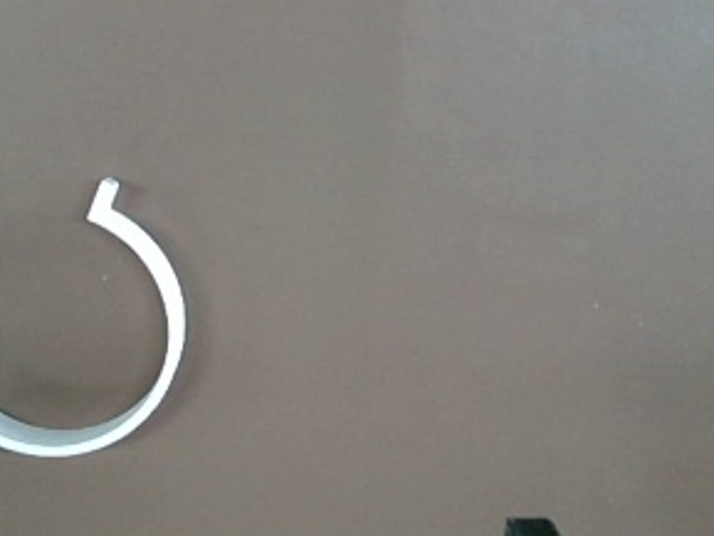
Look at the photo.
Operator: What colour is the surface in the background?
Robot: Greyish brown.
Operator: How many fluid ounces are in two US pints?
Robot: Two US pints are 32 US fluid ounces.
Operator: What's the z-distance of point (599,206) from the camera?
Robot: 60.4 centimetres
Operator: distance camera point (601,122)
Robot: 59.4 centimetres
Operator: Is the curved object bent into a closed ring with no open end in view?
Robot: No, it has an open end.
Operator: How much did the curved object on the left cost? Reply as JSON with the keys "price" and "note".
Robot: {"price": null, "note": "The photo doesn't show what it cost."}
